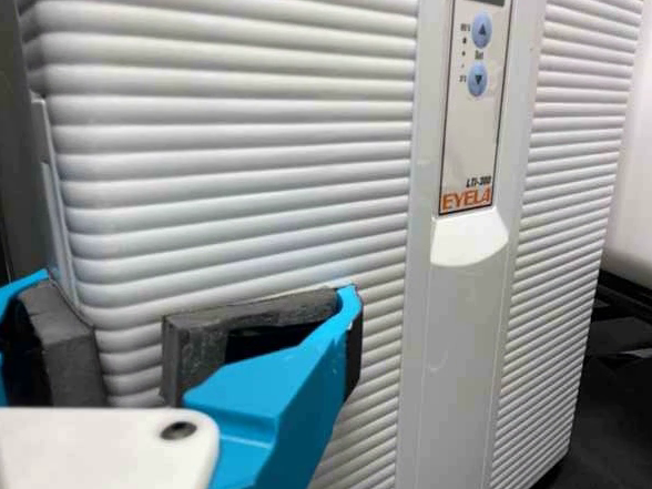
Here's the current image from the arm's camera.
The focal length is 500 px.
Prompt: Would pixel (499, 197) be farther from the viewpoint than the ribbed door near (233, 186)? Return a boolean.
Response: true

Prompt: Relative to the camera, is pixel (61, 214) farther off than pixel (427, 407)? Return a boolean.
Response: false

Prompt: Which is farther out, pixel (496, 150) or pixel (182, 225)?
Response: pixel (496, 150)

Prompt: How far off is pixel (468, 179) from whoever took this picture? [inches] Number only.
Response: 8.7

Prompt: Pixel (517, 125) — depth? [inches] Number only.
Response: 9.2

